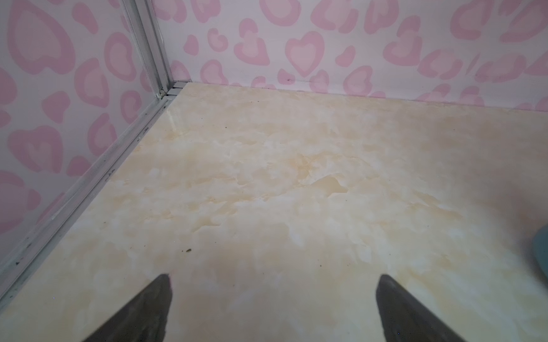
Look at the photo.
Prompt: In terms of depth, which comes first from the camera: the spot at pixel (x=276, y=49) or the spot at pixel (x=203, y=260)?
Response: Between the spot at pixel (x=276, y=49) and the spot at pixel (x=203, y=260), the one closer to the camera is the spot at pixel (x=203, y=260).

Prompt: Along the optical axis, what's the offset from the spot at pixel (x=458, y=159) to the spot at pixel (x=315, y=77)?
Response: From the camera, the spot at pixel (x=315, y=77) is more distant than the spot at pixel (x=458, y=159) by 12.8 cm.

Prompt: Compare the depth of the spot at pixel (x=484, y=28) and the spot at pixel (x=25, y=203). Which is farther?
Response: Of the spot at pixel (x=484, y=28) and the spot at pixel (x=25, y=203), the camera is farther from the spot at pixel (x=484, y=28).

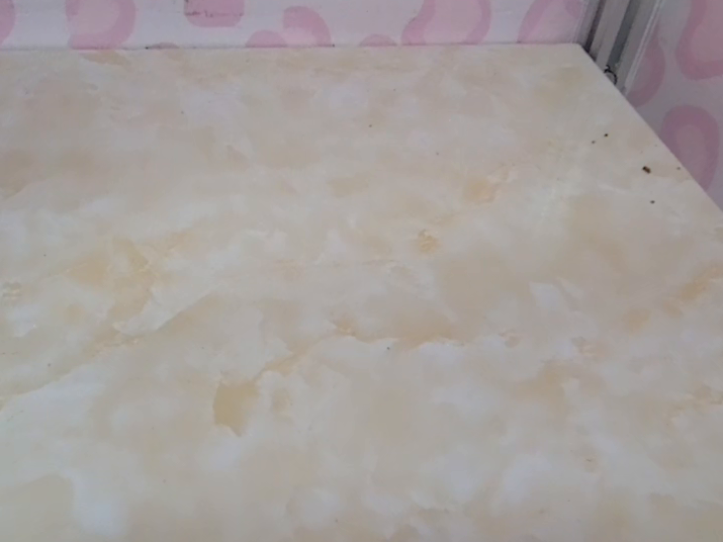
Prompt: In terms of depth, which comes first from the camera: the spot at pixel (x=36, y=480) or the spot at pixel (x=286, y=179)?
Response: Between the spot at pixel (x=36, y=480) and the spot at pixel (x=286, y=179), the one closer to the camera is the spot at pixel (x=36, y=480).

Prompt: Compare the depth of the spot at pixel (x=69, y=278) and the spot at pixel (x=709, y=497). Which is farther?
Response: Of the spot at pixel (x=69, y=278) and the spot at pixel (x=709, y=497), the camera is farther from the spot at pixel (x=69, y=278).

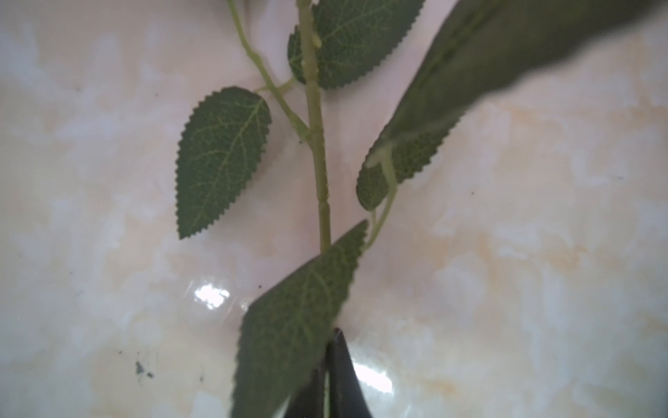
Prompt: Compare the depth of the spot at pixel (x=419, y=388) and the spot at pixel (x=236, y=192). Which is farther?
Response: Of the spot at pixel (x=419, y=388) and the spot at pixel (x=236, y=192), the camera is farther from the spot at pixel (x=419, y=388).

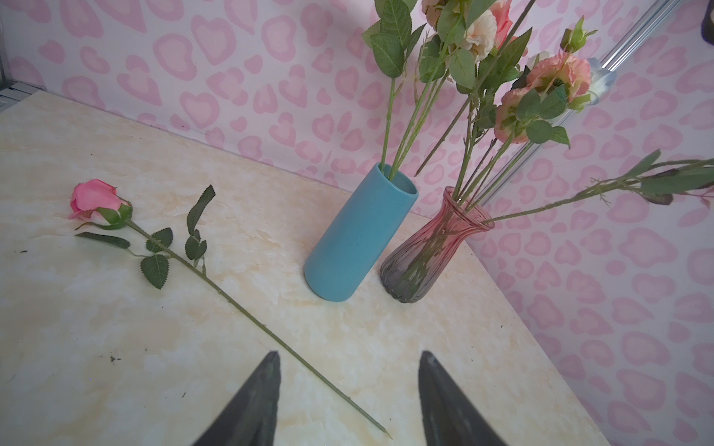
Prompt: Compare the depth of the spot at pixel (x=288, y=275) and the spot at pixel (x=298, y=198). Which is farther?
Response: Of the spot at pixel (x=288, y=275) and the spot at pixel (x=298, y=198), the camera is farther from the spot at pixel (x=298, y=198).

